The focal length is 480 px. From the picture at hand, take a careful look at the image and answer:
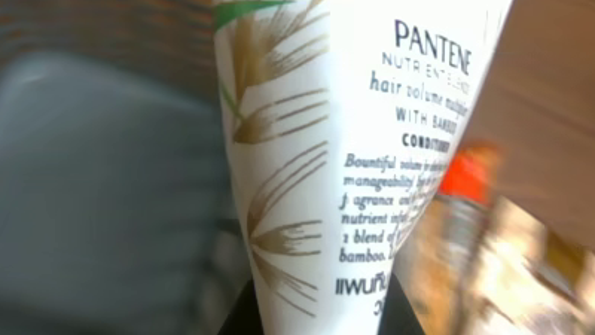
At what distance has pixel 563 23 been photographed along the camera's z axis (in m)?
0.559

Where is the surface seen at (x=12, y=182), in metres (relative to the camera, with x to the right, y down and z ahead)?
(-0.253, 0.013, 0.435)

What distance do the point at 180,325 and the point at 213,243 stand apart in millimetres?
76

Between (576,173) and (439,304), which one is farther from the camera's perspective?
(576,173)

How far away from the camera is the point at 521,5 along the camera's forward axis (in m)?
0.554

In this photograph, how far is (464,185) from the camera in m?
0.459

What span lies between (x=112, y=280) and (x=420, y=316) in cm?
27.7

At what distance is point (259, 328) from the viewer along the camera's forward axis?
2.94 inches

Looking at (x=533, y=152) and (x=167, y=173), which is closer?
(x=167, y=173)

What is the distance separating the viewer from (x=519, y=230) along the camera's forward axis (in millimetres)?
499

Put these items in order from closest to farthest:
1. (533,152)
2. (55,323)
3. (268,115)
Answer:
(268,115), (55,323), (533,152)

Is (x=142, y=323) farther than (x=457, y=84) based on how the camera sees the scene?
Yes

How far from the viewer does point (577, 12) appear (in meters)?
0.564

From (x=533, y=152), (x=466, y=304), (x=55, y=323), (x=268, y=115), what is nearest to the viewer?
(x=268, y=115)

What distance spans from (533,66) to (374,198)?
566mm

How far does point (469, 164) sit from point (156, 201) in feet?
0.972

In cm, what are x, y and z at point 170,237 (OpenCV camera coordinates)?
(-11.5, 6.3, 44.8)

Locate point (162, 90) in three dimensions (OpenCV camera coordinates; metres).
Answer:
(-0.129, -0.074, 0.461)

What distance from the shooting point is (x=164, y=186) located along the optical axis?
45.1 cm

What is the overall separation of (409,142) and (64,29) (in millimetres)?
434

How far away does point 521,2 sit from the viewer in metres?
0.555

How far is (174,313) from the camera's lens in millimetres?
441

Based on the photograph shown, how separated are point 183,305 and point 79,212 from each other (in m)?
0.125
